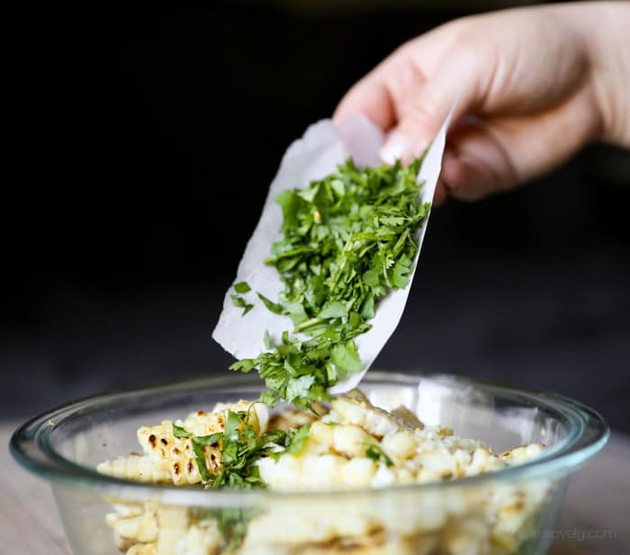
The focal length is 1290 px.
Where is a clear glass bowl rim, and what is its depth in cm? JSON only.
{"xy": [77, 474], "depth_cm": 46.6}
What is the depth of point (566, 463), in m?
0.472
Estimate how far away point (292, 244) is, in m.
0.627
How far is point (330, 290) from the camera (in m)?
0.588
